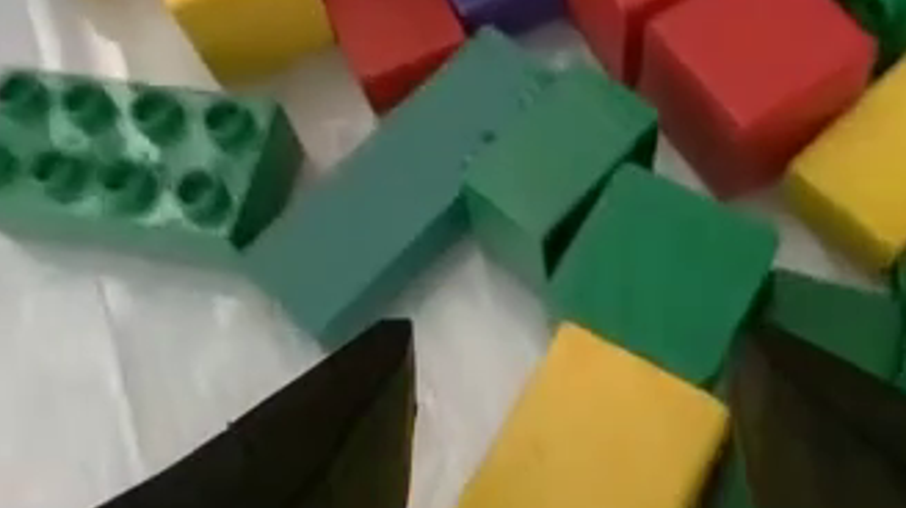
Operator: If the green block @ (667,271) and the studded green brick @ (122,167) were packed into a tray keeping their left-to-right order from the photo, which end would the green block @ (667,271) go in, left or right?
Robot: right
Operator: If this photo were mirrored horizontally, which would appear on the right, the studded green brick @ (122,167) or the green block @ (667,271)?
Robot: the studded green brick
